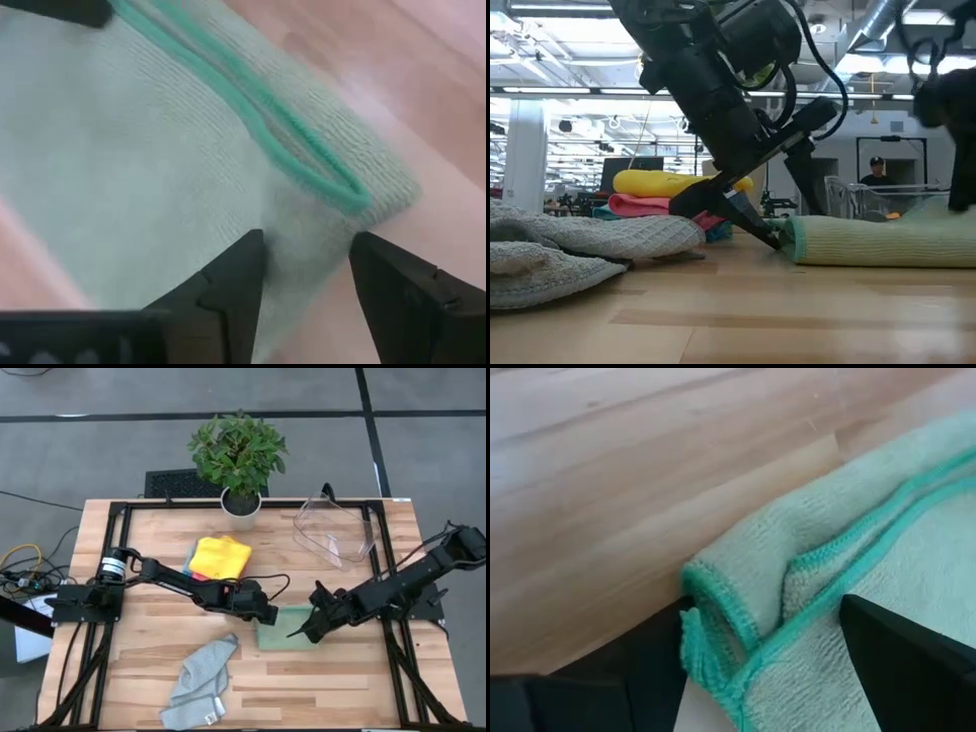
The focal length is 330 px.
I'm trying to aim at the doubled hem at (340, 192) — tell me the sideways and up/down shift.

That's 0.014 meters to the right and 0.009 meters up.

Would moving the gripper 0.03 meters in its pointing direction leave it still before the doubled hem at (340, 192)?

No.

